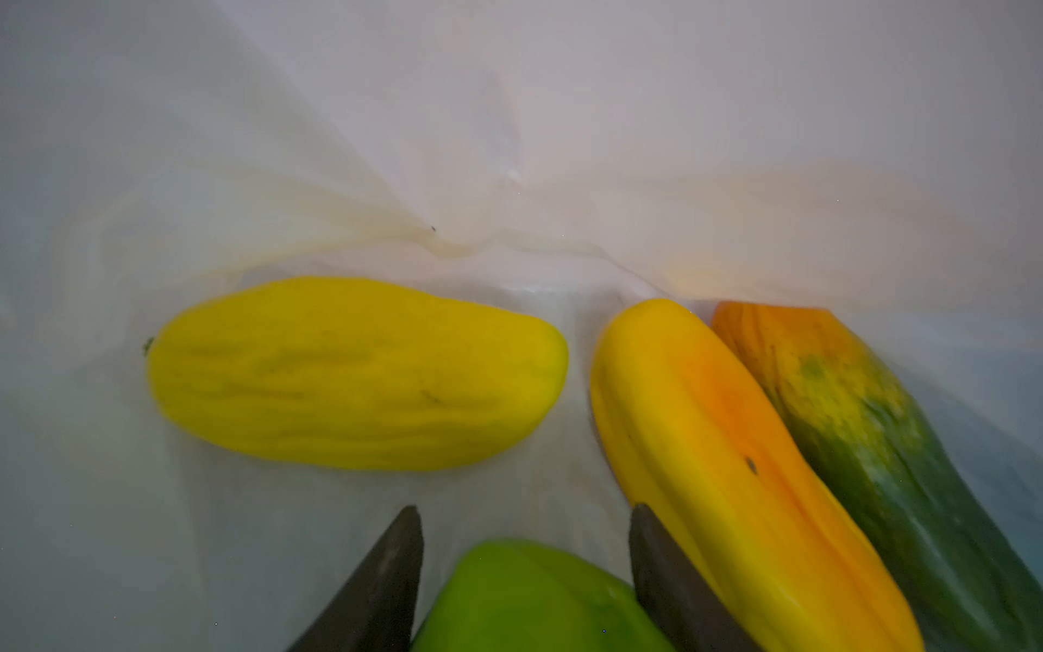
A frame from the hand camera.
[request] What's the biggest dimension of the long yellow fruit at <334, 372>, in inches?
[reply] 4.7 in
[request] What depth would a depth sensor at the camera report for the orange-green fruit at <860, 428>, in inches?
[reply] 4.7 in
